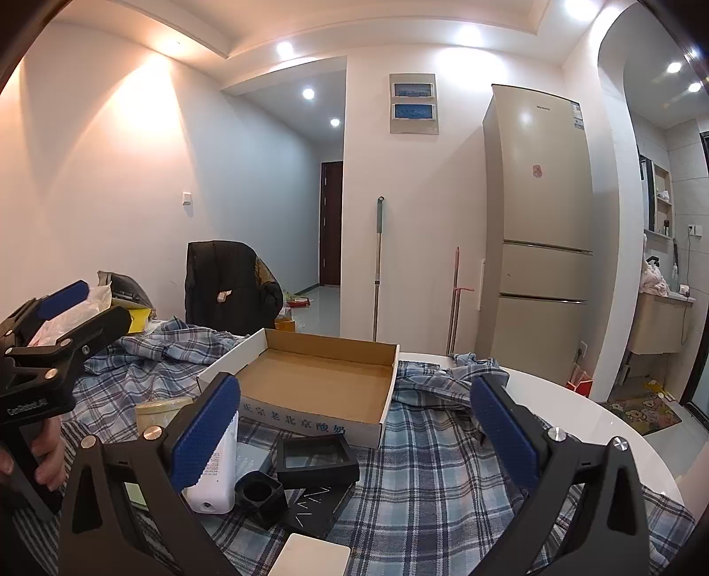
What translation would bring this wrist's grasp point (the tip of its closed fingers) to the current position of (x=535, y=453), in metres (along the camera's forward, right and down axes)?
(-0.076, 0.050, 0.007)

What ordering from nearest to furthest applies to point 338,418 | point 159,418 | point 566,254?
1. point 159,418
2. point 338,418
3. point 566,254

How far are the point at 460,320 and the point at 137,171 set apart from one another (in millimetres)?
2421

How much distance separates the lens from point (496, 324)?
3.873 ft

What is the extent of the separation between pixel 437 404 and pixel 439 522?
17.4 centimetres

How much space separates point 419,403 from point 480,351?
134.8 centimetres

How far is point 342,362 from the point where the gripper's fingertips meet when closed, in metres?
0.319

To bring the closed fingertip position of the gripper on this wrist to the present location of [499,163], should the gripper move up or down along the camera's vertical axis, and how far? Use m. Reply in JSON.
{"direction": "up", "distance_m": 0.682}

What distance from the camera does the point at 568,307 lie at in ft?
3.413

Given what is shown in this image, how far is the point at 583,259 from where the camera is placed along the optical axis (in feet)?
3.176

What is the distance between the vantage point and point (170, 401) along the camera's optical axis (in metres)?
0.204

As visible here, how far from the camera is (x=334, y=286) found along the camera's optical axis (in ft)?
15.232

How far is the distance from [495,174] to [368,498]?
1.470m

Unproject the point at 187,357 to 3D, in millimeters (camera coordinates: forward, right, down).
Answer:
(406, -291, 109)

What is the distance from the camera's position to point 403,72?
141.6cm

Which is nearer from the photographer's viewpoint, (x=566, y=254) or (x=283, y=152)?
(x=566, y=254)

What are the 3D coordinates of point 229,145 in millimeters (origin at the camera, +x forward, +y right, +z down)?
(2165, -1207, -1472)

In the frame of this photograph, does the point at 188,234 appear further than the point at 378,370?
Yes

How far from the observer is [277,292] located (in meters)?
1.586

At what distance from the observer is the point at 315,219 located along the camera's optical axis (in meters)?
4.414

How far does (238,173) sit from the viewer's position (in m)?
2.387

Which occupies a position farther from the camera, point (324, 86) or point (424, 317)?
point (324, 86)

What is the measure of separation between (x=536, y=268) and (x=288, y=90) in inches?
106.64

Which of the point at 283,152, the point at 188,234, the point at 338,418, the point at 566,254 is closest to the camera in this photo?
the point at 338,418

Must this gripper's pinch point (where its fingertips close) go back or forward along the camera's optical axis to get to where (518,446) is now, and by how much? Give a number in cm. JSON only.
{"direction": "back", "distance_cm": 6.7}

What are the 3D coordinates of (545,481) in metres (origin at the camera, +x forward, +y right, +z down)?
(0.043, 0.048, 0.047)

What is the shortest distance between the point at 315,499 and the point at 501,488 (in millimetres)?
173
